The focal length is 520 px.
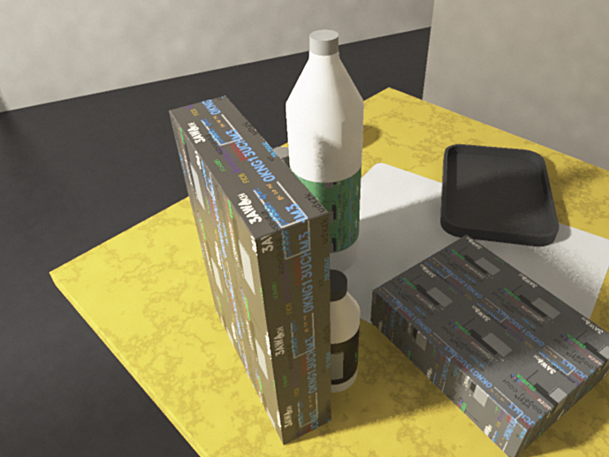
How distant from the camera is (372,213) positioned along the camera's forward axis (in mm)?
796

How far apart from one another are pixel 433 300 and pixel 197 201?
0.936ft

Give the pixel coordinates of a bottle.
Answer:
(329, 142)

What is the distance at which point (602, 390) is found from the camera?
0.559m

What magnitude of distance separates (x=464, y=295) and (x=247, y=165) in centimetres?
31.9

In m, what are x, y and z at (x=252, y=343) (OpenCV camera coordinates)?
(-0.049, 0.108, 0.488)

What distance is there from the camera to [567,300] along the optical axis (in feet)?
2.139

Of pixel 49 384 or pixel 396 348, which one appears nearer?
pixel 396 348

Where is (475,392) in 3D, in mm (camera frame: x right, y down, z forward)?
(169, 163, 511)

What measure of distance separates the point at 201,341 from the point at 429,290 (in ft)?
0.913

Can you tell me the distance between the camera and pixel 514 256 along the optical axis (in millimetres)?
714

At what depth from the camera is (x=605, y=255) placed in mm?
708

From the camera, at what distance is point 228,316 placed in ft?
1.891

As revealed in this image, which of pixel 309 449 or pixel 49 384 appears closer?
pixel 309 449

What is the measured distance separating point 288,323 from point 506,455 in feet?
0.912

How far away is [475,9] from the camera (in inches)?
41.29

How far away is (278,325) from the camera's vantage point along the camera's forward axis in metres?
0.406

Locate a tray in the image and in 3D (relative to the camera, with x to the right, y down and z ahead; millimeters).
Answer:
(498, 195), at (305, -52, 812)

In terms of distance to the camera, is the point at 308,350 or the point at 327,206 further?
the point at 327,206

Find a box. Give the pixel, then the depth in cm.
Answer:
(493, 341), 54.0 cm
